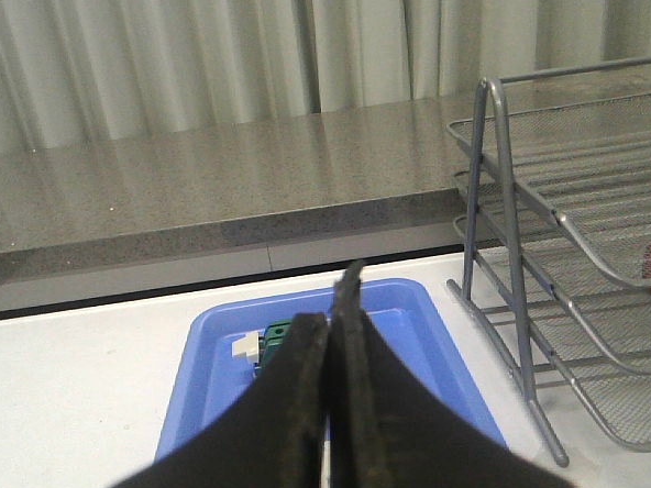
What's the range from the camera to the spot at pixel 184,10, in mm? 1130
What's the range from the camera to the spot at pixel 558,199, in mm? 512
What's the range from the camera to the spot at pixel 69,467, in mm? 475
